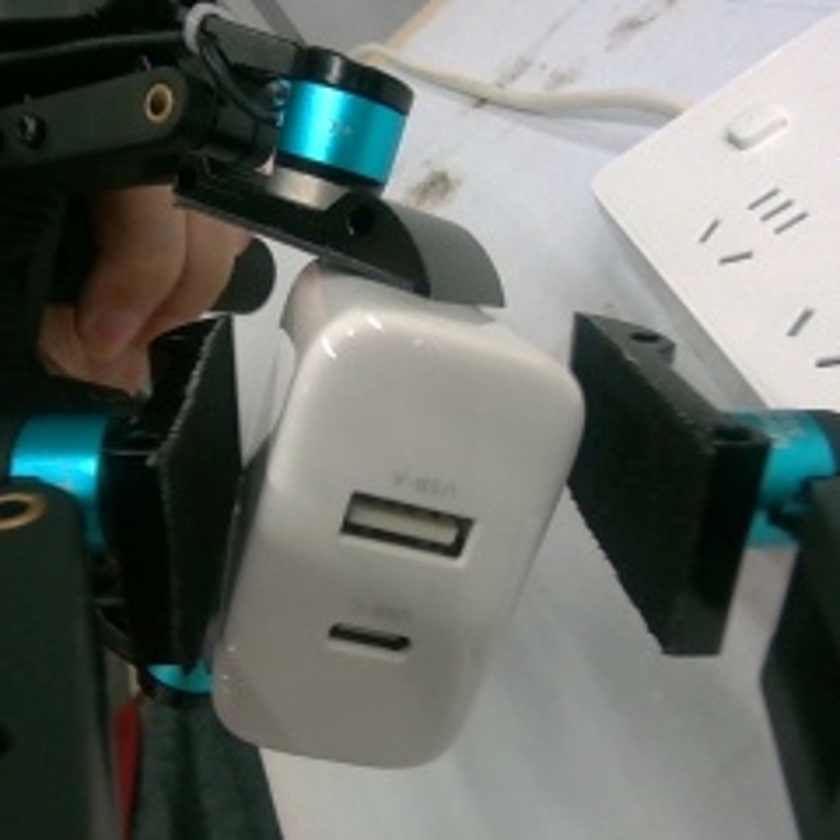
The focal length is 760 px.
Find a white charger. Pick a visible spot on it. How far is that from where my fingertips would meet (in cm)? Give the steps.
Where the fingertips would meet: at (402, 463), depth ~ 11.2 cm
White charger: at (411, 463), depth ~ 8.8 cm
Ahead = object depth - fingertip depth = 8.8 - 11.2 = -2.4 cm
Right of the fingertips ~ -0.1 cm
Down from the fingertips ~ -0.1 cm
Straight-line distance = sqrt(ahead**2 + right**2 + down**2) = sqrt((-2.4)**2 + (-0.1)**2 + (-0.1)**2) = 2.4 cm
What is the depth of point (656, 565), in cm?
8.9
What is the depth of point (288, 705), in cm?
10.7
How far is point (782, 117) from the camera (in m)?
0.202
